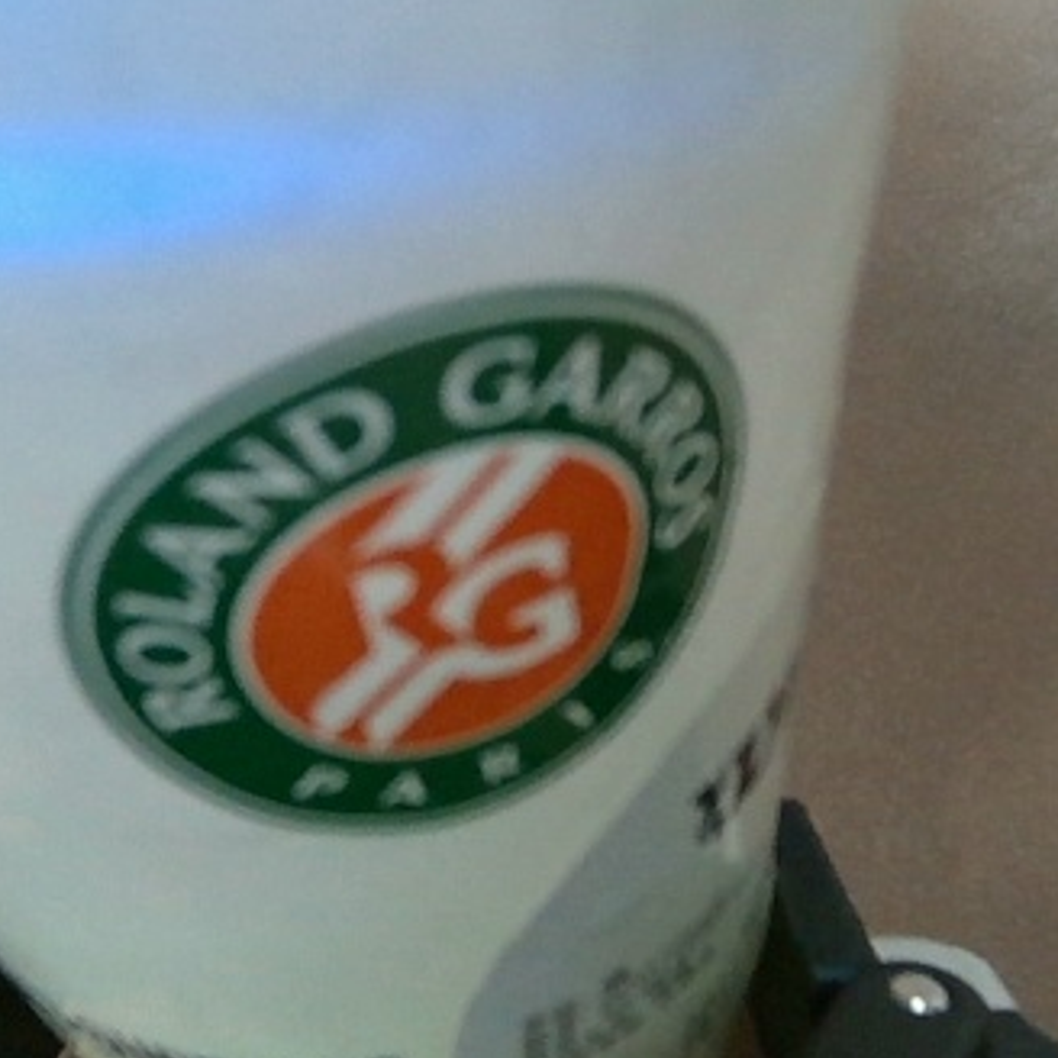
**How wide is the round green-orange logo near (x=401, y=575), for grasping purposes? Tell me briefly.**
roughly 44 mm

